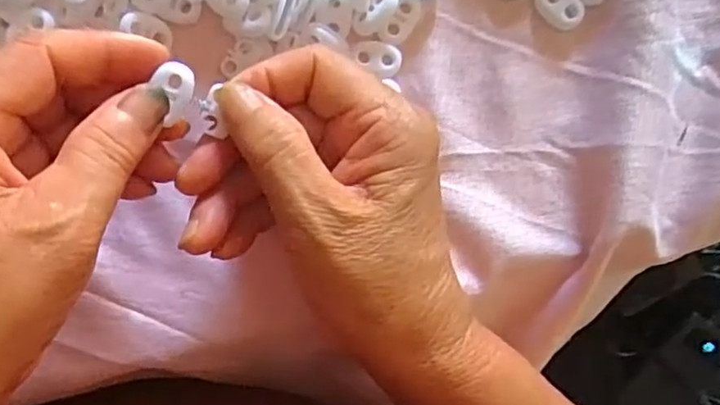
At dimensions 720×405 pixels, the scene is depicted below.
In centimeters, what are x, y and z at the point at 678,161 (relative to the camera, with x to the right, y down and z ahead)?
(13.8, -1.8, 29.6)

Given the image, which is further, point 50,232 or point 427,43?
point 427,43

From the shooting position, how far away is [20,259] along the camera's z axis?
0.177 m

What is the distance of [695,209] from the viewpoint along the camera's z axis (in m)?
0.297

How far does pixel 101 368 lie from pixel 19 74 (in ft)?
0.467

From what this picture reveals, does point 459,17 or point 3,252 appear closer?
point 3,252

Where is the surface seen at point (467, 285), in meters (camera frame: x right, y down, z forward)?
(0.047, 0.037, 0.296)

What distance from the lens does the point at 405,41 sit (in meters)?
0.286

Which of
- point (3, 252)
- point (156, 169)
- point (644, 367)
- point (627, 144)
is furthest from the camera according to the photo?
point (644, 367)

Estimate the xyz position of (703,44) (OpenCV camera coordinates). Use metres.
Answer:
(0.148, -0.068, 0.297)

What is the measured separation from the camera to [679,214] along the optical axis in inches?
11.71

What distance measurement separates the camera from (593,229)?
0.952 ft

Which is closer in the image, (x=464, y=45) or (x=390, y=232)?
(x=390, y=232)

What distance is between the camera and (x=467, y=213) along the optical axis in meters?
0.289

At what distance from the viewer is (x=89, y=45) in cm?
20.7

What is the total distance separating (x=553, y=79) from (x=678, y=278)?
0.324m

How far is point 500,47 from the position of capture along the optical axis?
0.957 feet

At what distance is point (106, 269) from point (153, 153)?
6.9cm

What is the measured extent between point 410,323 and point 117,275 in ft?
0.444

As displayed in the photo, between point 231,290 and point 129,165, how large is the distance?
0.095 m

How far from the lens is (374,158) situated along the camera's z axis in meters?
0.224

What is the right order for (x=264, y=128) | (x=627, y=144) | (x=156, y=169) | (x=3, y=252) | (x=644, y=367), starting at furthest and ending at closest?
(x=644, y=367) > (x=627, y=144) > (x=156, y=169) > (x=264, y=128) > (x=3, y=252)

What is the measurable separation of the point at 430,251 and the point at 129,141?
0.108m
